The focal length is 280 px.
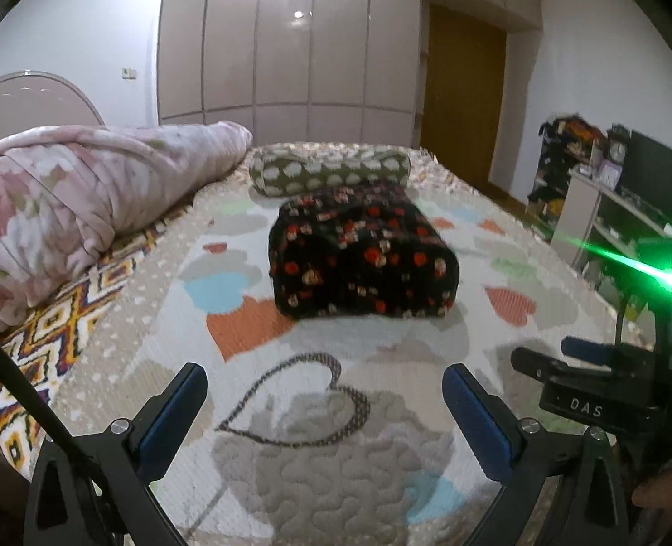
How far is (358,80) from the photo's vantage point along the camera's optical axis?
1.811 metres

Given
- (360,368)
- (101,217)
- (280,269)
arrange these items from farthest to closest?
(101,217) > (280,269) > (360,368)

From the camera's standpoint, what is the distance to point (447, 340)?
296 millimetres

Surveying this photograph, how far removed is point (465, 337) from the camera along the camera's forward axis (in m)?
0.301

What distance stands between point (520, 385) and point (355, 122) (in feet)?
7.296

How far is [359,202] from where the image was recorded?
15.55 inches

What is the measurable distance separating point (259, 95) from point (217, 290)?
2073 mm

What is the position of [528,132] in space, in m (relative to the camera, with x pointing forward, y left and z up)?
(2.156, -2.043, 1.509)

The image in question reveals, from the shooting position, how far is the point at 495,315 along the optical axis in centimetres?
33.6

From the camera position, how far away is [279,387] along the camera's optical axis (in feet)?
0.787

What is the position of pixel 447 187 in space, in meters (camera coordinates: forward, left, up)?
(0.886, -0.390, 0.300)

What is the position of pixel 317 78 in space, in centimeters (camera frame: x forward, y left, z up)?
(177.6, 12.3, 151.2)

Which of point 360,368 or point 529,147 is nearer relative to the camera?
point 360,368

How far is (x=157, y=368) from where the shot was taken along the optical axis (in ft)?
0.774

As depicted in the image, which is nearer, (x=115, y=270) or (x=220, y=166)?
(x=115, y=270)

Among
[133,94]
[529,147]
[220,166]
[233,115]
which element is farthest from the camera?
[529,147]

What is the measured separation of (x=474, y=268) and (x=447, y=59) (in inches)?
116.46

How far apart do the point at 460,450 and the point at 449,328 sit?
156 millimetres

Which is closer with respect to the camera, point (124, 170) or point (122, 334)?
point (122, 334)

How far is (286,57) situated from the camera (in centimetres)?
164.5

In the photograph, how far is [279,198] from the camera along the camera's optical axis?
25.88 inches

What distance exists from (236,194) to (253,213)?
6.30 inches

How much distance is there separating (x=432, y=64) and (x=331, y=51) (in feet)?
4.006
